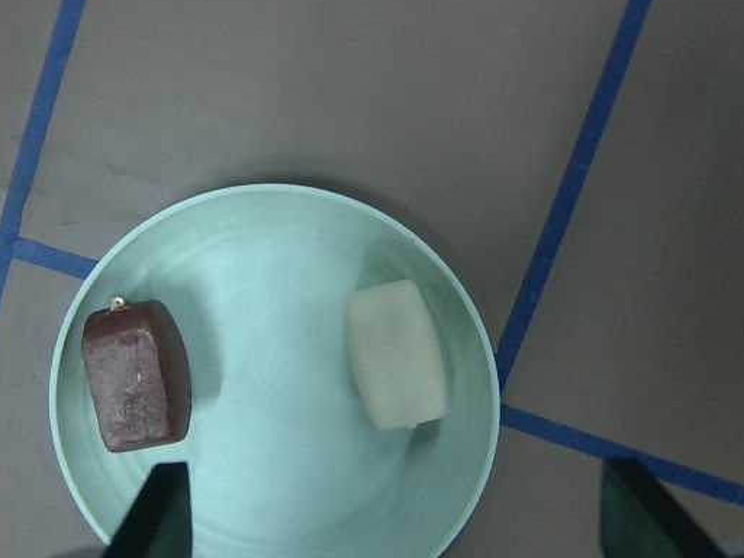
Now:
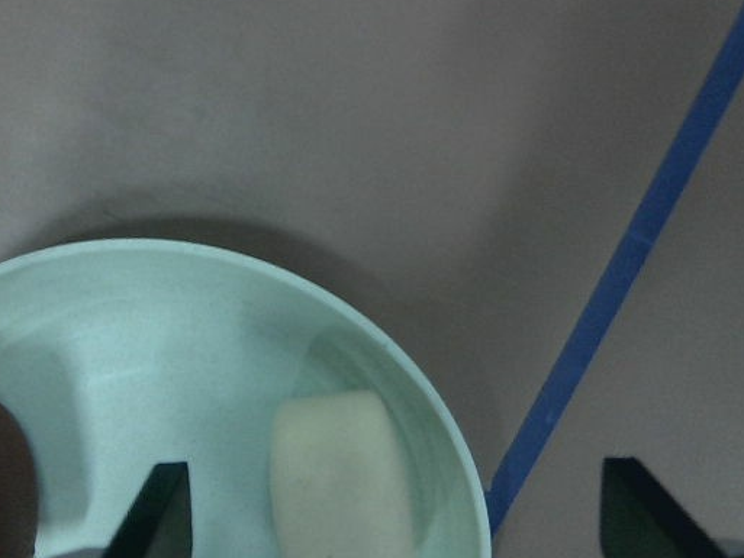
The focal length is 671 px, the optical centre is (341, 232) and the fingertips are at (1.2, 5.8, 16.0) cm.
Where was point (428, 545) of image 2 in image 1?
[457, 391]
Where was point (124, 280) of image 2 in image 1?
[240, 220]
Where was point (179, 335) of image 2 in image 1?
[276, 257]
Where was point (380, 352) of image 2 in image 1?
[411, 249]
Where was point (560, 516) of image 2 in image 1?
[548, 369]
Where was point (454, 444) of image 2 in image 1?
[468, 309]
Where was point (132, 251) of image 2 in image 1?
[248, 193]
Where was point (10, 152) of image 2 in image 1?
[160, 145]
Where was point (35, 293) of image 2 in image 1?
[183, 232]
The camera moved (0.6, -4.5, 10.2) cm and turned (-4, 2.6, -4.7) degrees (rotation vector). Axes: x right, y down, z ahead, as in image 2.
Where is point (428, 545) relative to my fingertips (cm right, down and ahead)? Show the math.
In image 1: (457, 391)
Lens distortion: small
With the camera's turn undone = (457, 391) rotated by (4, -2.6, 4.7) degrees = (413, 349)
Parallax in y = 349 - 545 = -196 px
Pixels from centre = 349 - 232 = 117 px
Depth = (focal length * move down - pixels from centre * move ahead) / parallax = (671 * (-4.5) - 117 * 10.2) / (-196) = (-3019.5 - 1193.4) / (-196) = -4212.9 / (-196) = 21.5 cm
Right of the camera = (x - centre x) * depth / focal length = (428 - 341) * 21.5 / 671 = 2.8 cm
Down from the camera = (y - centre y) * depth / focal length = (545 - 232) * 21.5 / 671 = 10.0 cm
Offset = (right, down, depth) - fingertips = (2.8, 10.0, 21.5) - (1.2, 5.8, 16.0) = (1.6, 4.2, 5.5) cm
Between the fingers? no
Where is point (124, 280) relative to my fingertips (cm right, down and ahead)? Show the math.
In image 1: (240, 220)
Lens distortion: small
With the camera's turn undone = (240, 220) rotated by (4, -2.6, 4.7) degrees = (211, 163)
Parallax in y = 163 - 280 = -117 px
Pixels from centre = 163 - 232 = -69 px
Depth = (focal length * move down - pixels from centre * move ahead) / parallax = (671 * (-4.5) - (-69) * 10.2) / (-117) = (-3019.5 - (-703.8)) / (-117) = -2315.7 / (-117) = 19.8 cm
Right of the camera = (x - centre x) * depth / focal length = (124 - 341) * 19.8 / 671 = -6.4 cm
Down from the camera = (y - centre y) * depth / focal length = (280 - 232) * 19.8 / 671 = 1.4 cm
Offset = (right, down, depth) - fingertips = (-6.4, 1.4, 19.8) - (1.2, 5.8, 16.0) = (-7.6, -4.4, 3.8) cm
Between the fingers? no
